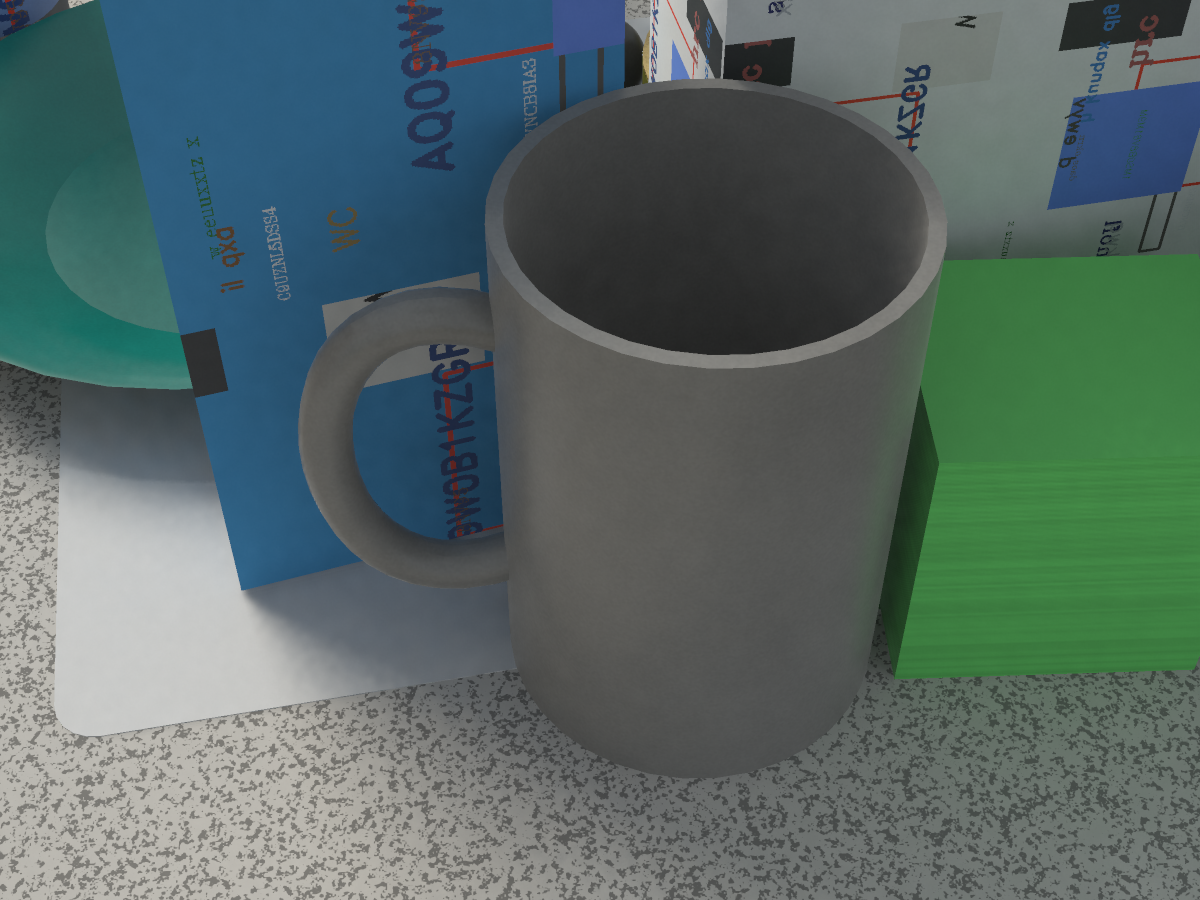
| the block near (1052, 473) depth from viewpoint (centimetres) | 31.2 |
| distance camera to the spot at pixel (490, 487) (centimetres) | 37.4 |
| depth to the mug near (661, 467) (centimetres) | 27.5 |
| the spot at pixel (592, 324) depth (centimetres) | 34.2 |
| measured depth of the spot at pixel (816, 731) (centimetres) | 34.2 |
